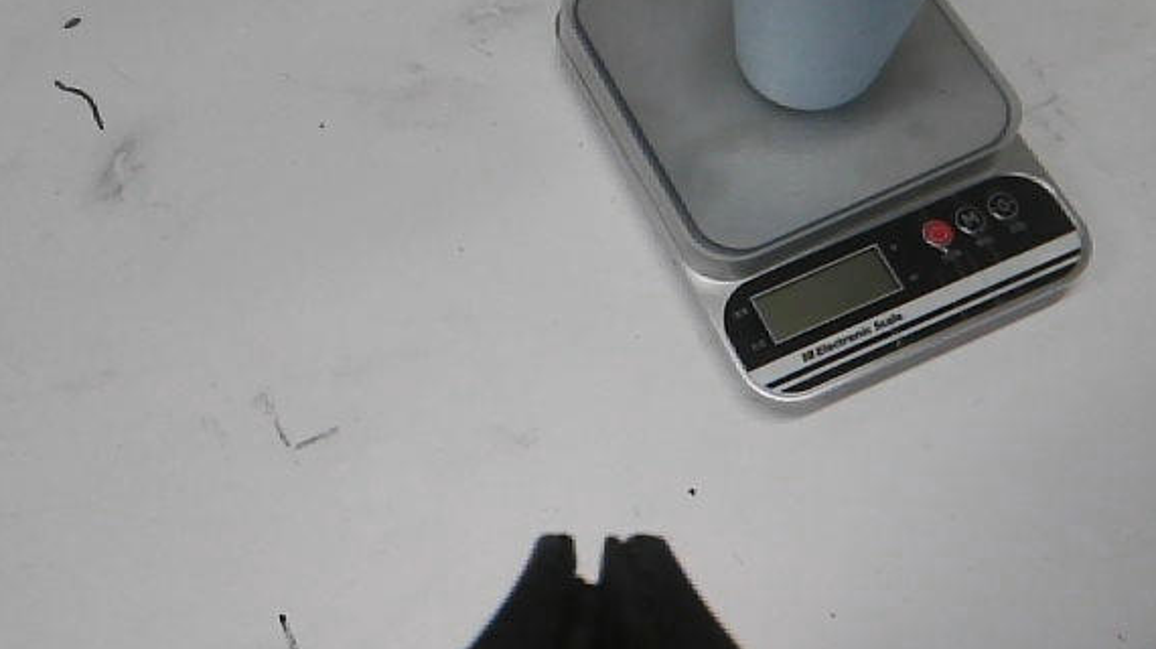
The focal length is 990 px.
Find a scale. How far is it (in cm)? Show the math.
Location: (856, 236)
Endpoints: (662, 220), (980, 48)
Size in pixels = sqrt((980 - 662)**2 + (220 - 48)**2) = 362 px
Physical size ~ 14.5 cm
Distance from the camera = focal length * physical size / size in pixels = 990 * 14.5 / 362 = 39.7 cm
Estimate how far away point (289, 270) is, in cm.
40.1
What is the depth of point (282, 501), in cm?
36.5
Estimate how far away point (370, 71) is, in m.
0.438
